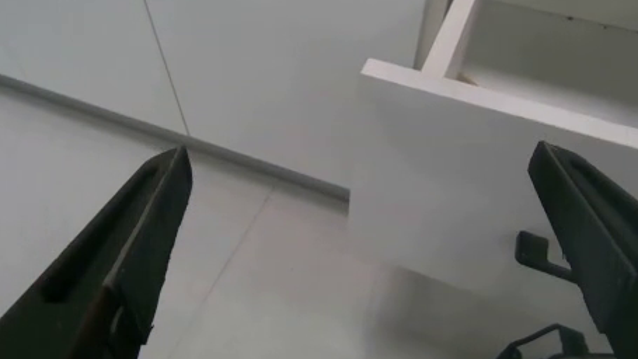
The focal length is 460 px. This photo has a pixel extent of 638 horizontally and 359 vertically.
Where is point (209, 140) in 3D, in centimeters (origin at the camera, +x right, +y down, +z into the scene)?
(-20.0, -7.1, 84.5)

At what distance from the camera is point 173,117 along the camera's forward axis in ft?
2.726

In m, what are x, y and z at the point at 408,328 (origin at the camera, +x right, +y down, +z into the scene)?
(0.140, 0.236, 0.735)

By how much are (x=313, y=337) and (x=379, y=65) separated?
1.771ft

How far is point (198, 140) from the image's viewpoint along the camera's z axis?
0.930m

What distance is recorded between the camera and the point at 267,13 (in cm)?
58.6

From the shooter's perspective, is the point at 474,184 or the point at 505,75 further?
the point at 505,75

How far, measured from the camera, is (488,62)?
1.926ft

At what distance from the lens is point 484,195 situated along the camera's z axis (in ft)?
1.089

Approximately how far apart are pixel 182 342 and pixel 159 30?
47.6cm

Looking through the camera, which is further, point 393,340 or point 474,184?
point 393,340

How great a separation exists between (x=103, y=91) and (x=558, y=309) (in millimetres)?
808

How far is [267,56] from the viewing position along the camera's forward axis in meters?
0.641

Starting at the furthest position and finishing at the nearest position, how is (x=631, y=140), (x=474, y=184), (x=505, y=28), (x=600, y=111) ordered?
(x=505, y=28)
(x=600, y=111)
(x=474, y=184)
(x=631, y=140)

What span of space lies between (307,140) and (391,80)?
448 millimetres

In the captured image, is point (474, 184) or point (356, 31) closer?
point (474, 184)

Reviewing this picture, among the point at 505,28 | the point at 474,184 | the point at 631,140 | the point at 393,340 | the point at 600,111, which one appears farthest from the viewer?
the point at 393,340

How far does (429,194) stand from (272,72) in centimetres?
37.6

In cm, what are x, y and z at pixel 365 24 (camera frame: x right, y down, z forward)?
(5.2, -18.2, 54.4)

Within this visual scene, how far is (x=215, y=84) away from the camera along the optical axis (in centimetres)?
72.4

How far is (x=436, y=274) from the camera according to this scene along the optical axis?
43.3 centimetres

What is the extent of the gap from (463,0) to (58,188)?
82.2 cm

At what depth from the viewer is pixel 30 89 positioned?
105.5cm
